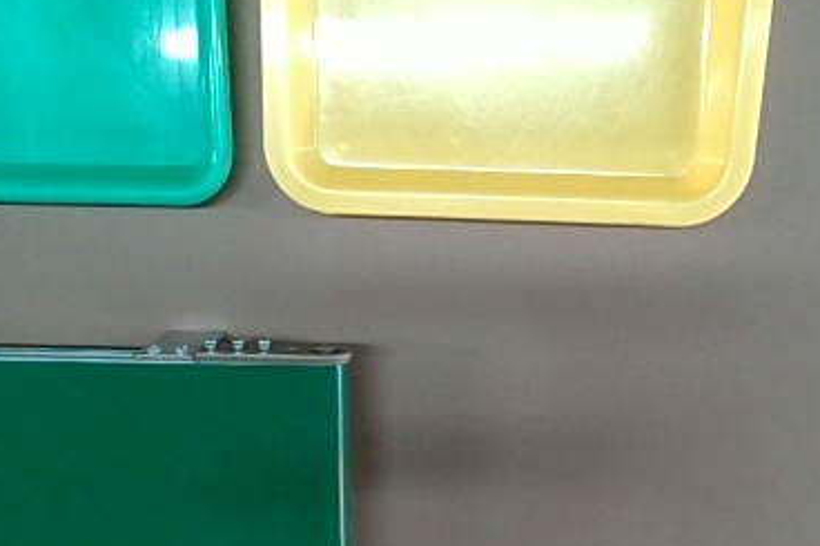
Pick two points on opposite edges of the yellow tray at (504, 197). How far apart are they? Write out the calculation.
Actual size: about 26.6 cm
Edge pixels: (261, 35), (767, 35)
Size in the image = 767 - 261 = 506 px
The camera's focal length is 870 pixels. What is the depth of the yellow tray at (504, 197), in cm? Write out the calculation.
Distance = focal length * actual size / size in the image = 870 * 26.6 / 506 = 45.7 cm
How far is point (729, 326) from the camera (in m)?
0.51
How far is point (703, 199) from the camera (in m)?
0.47
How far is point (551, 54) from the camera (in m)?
0.48
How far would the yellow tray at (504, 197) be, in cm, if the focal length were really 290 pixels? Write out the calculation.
Distance = focal length * actual size / size in the image = 290 * 26.6 / 506 = 15.2 cm
